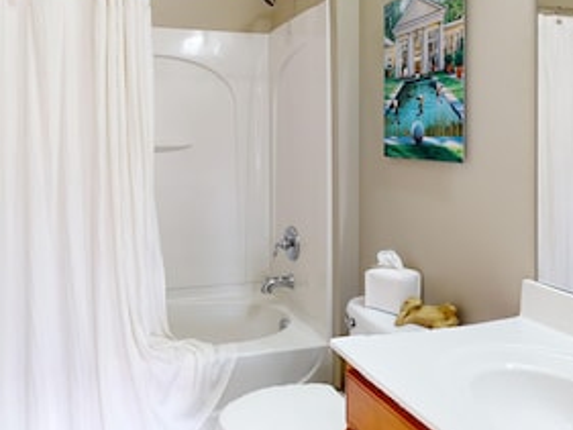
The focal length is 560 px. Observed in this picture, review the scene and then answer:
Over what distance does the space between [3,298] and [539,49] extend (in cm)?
192

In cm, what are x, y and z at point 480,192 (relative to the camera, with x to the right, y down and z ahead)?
(59, -6, 182)

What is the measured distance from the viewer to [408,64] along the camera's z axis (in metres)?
2.10

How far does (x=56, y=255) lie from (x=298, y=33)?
5.32 ft

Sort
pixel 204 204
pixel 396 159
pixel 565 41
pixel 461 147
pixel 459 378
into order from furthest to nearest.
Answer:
pixel 204 204
pixel 396 159
pixel 461 147
pixel 565 41
pixel 459 378

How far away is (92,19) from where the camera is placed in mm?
2124

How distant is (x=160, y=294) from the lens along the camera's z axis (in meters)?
2.29

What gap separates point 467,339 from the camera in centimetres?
137

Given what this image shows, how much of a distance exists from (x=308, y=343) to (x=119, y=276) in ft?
3.01

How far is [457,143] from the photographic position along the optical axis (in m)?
1.88

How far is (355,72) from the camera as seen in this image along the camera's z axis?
247cm

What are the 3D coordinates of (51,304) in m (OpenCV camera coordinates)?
(-0.91, 0.35, 2.06)

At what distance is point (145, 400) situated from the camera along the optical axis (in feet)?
7.16

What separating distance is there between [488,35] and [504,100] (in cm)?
21

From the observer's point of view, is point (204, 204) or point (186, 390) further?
point (204, 204)

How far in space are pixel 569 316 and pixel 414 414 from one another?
24.6 inches

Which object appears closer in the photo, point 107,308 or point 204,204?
point 107,308

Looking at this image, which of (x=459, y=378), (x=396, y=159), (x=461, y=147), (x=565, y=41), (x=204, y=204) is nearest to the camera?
(x=459, y=378)

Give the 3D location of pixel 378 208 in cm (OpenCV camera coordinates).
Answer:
(36, -2, 235)

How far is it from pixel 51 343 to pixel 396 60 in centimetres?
168

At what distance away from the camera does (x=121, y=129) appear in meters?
2.14

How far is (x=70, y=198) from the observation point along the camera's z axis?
207 centimetres

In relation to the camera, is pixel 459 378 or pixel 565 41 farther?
pixel 565 41
